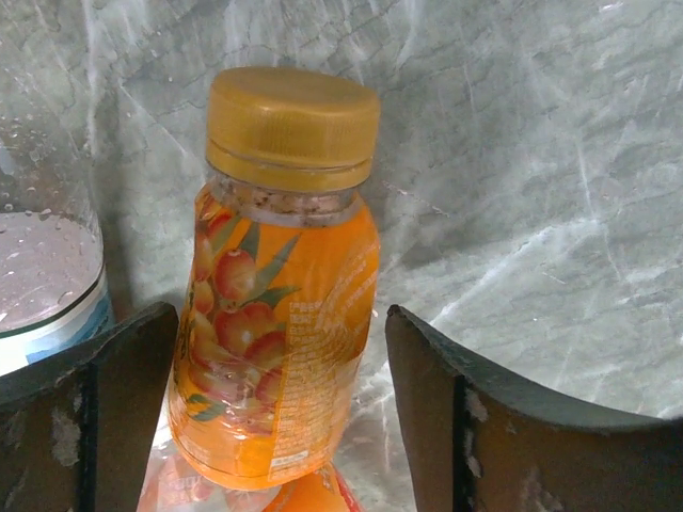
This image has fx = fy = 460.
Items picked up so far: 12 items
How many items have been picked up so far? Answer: 12 items
Which is nearer to us in this shot, the small orange bottle at (x=280, y=288) or point (x=666, y=383)? Answer: the small orange bottle at (x=280, y=288)
Is it the blue label at (x=74, y=330) or point (x=580, y=393) that's farther from the camera? Answer: point (x=580, y=393)
How long would a straight line from the small orange bottle at (x=280, y=288) to the blue label at (x=74, y=330) be? Roughly is fine. Answer: 3 inches
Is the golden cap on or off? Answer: The golden cap is on.
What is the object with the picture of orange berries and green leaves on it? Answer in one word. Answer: Bottle
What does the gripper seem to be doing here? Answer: It seems to be lining up its jaws to grasp the item between them.
